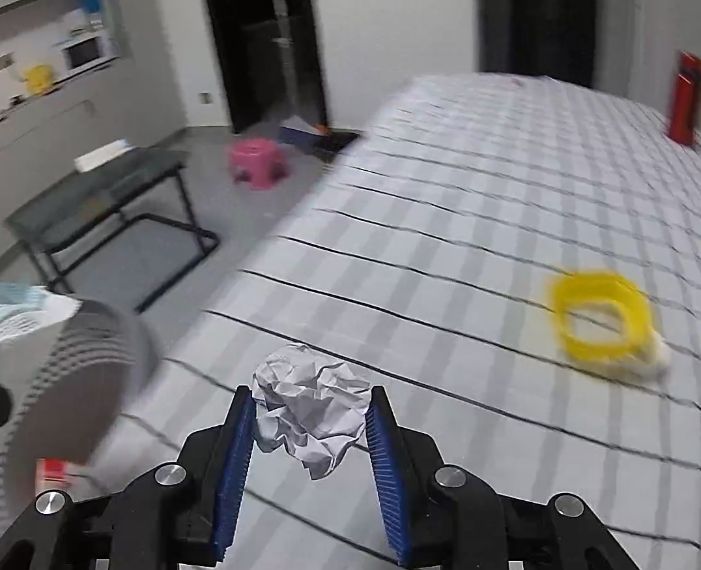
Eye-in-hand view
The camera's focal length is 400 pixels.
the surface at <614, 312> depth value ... 25 centimeters.
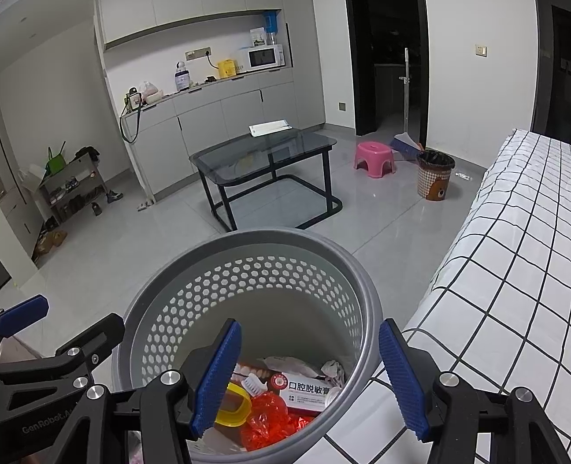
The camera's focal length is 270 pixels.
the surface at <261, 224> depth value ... 161 centimeters.
